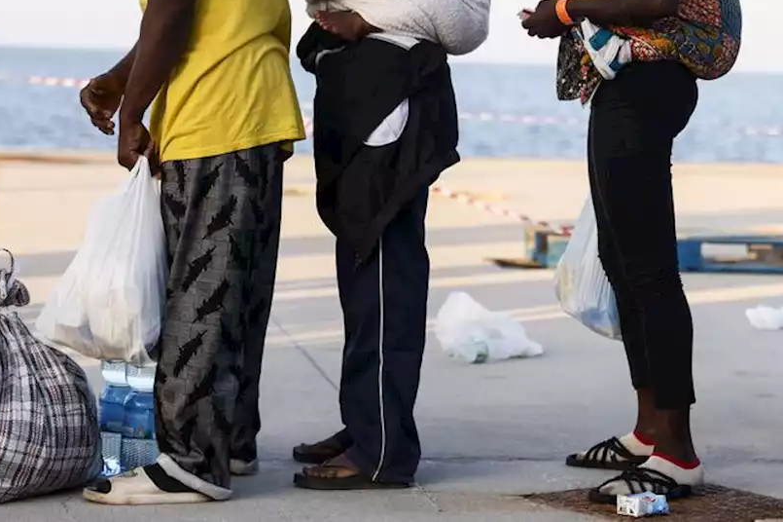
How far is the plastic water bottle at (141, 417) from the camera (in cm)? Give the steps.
Edge pixels: (139, 365), (139, 466)
True span ≈ 27.2 cm
Span in the image = 466 - 365 = 101 px
Focal length ≈ 1790 px
Distance from the camera = focal length × true span / span in the image = 1790 × 27.2 / 101 = 482.1 cm
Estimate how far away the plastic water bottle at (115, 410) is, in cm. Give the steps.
Edge pixels: (115, 361), (108, 473)
True span ≈ 30.2 cm
Span in the image = √((115 - 108)² + (473 - 361)²) = 112 px
Distance from the camera = focal length × true span / span in the image = 1790 × 30.2 / 112 = 482.7 cm
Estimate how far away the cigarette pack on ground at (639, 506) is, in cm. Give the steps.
Edge pixels: (616, 508), (668, 503)
True span ≈ 12.6 cm
Span in the image = √((668 - 616)² + (508 - 503)²) = 52 px
Distance from the camera = focal length × true span / span in the image = 1790 × 12.6 / 52 = 433.7 cm
